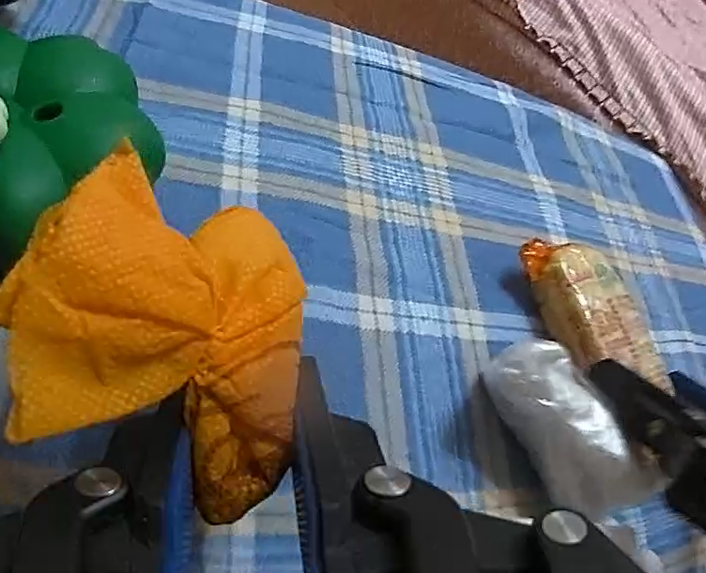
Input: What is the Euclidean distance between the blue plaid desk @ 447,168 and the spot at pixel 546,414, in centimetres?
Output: 12.5 centimetres
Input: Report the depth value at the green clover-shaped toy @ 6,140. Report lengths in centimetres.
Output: 12.9 centimetres
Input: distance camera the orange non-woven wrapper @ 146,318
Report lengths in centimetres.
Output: 8.1 centimetres
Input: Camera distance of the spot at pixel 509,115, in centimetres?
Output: 30.2 centimetres
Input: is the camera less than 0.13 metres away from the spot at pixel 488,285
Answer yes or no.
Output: no
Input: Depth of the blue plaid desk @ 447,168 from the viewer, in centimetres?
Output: 25.3 centimetres
